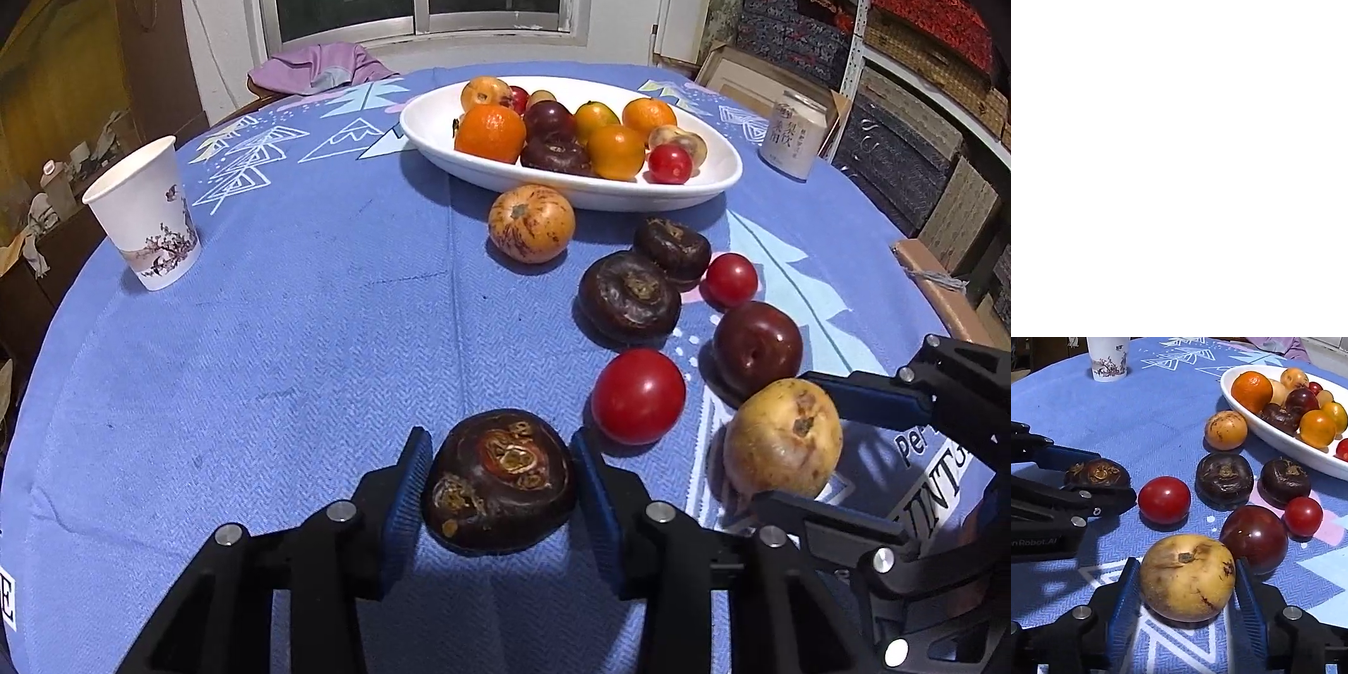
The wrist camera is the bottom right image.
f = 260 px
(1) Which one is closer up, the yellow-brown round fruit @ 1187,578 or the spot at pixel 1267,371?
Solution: yellow-brown round fruit @ 1187,578
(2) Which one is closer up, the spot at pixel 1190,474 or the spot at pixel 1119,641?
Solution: spot at pixel 1119,641
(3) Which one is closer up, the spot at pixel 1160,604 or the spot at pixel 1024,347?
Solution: spot at pixel 1160,604
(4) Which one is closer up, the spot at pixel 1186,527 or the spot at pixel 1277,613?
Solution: spot at pixel 1277,613
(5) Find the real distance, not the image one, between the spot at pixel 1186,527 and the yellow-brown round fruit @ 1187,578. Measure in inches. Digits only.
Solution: 2.6
